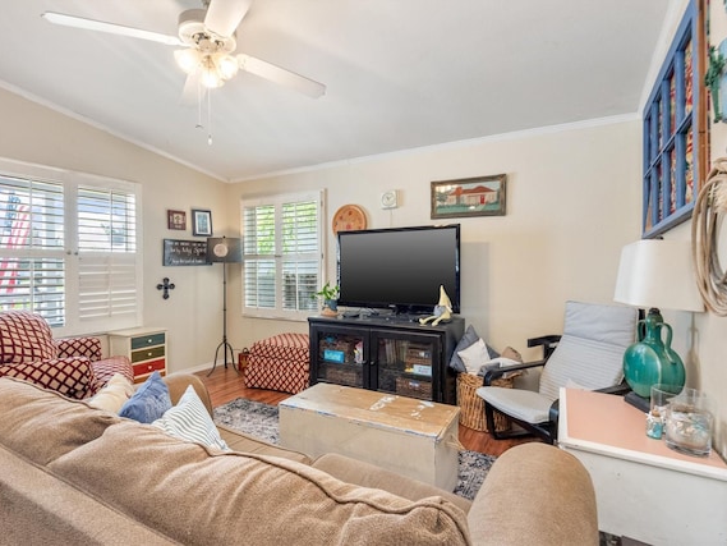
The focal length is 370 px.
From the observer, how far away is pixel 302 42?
2246mm

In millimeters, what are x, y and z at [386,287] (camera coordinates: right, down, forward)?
(210, 131, 3417)

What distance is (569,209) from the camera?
3027mm

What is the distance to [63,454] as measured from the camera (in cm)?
75

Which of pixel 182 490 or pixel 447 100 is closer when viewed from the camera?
pixel 182 490

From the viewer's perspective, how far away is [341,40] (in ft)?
7.18

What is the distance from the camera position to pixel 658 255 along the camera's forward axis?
1306mm

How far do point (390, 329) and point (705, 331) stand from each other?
210 centimetres

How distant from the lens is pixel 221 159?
4.16 meters

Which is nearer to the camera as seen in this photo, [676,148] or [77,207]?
[676,148]

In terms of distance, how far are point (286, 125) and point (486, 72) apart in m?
1.73

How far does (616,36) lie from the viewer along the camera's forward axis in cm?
201

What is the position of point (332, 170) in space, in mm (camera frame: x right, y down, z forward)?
(-339, -1123, 4071)

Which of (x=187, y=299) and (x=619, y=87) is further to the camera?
(x=187, y=299)

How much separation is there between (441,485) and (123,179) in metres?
3.99

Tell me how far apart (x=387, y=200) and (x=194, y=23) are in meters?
2.24

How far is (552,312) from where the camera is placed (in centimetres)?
310

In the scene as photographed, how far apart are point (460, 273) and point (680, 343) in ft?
5.55

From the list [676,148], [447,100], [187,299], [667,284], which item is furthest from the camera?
[187,299]

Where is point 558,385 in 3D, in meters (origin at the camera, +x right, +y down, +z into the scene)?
(1.37, 0.79, 2.61)

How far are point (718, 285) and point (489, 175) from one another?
7.63 feet

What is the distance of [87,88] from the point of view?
2971 millimetres

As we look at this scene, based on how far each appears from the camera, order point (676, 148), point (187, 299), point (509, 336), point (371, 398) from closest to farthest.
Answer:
point (676, 148) < point (371, 398) < point (509, 336) < point (187, 299)
